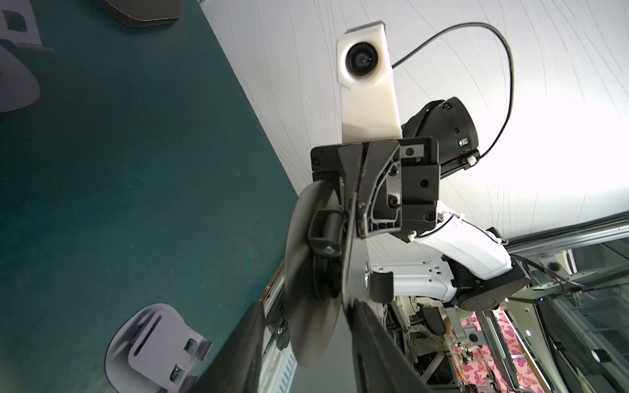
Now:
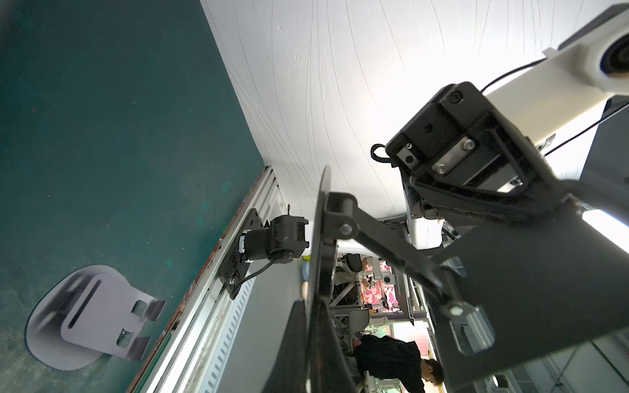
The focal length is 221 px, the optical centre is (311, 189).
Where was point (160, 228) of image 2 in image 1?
[212, 274]
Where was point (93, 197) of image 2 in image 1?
[162, 246]
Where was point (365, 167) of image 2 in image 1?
hidden
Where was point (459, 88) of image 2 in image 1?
moved
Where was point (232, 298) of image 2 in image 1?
[281, 349]
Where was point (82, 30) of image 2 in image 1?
[163, 130]
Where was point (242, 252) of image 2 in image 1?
[289, 300]
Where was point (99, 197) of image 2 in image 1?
[166, 247]
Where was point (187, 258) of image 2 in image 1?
[236, 303]
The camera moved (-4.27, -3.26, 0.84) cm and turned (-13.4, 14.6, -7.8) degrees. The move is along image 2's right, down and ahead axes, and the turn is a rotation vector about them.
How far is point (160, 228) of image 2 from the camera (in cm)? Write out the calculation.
Match in image 1: (212, 274)
Lens distortion: small
Without the rotation = (212, 274) rotated by (13.4, -14.6, 7.8) degrees = (134, 208)
Shift in x = 134 - 160 = -26 px
Pixels from centre = 134 - 311 = -177 px
Depth = (focal length * move right - pixels from centre * move ahead) / shift = (221 * (-4.27) - (-177) * 0.84) / (-26) = (-943.67 - (-148.68)) / (-26) = -794.99 / (-26) = 30.6 cm
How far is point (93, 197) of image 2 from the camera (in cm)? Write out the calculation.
Match in image 1: (162, 246)
Lens distortion: small
Without the rotation = (162, 246) rotated by (13.4, -14.6, 7.8) degrees = (62, 171)
Shift in x = 62 - 93 = -31 px
Pixels from centre = 62 - 311 = -249 px
Depth = (focal length * move right - pixels from centre * move ahead) / shift = (221 * (-4.27) - (-249) * 0.84) / (-31) = (-943.67 - (-209.16)) / (-31) = -734.51 / (-31) = 23.7 cm
